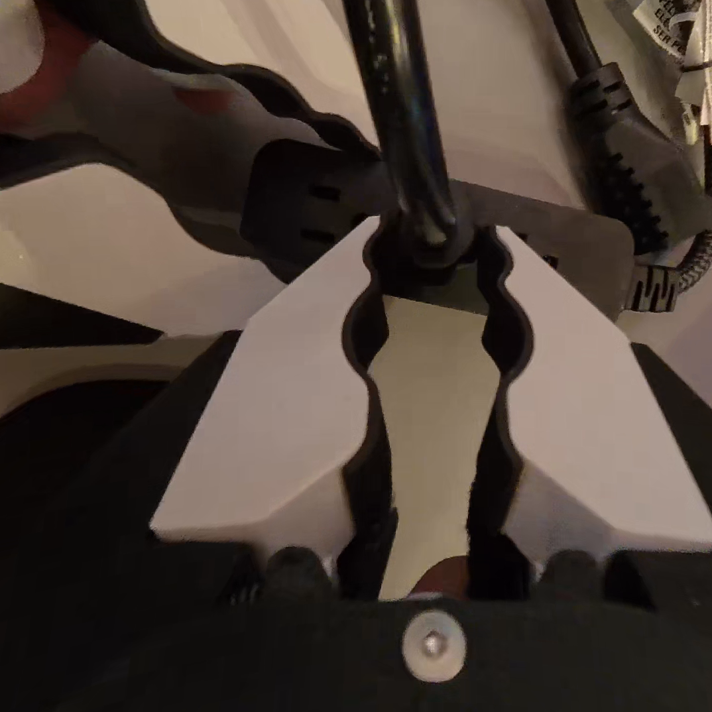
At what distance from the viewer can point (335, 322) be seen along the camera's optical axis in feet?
0.318

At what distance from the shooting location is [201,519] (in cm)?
7.1

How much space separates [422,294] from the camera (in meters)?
0.146

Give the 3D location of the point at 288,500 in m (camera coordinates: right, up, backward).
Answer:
(-0.008, -0.017, -0.071)

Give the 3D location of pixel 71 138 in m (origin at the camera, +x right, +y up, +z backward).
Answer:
(-0.052, 0.041, -0.102)

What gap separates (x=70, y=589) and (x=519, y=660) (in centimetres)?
4.7

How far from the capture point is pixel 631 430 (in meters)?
0.074

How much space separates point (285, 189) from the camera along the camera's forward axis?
15.1 cm

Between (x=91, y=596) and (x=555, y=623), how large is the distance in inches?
1.90

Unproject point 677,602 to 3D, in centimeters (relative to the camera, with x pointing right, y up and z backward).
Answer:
(3.4, -2.6, -5.7)

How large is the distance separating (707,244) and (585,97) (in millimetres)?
68

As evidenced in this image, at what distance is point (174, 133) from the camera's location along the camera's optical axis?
168 millimetres

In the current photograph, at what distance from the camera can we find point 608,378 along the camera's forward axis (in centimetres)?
8.2

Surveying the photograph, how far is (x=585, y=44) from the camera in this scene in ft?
0.492

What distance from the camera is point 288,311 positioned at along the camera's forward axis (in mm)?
101

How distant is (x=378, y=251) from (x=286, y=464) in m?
0.063

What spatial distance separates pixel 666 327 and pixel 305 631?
0.609 ft
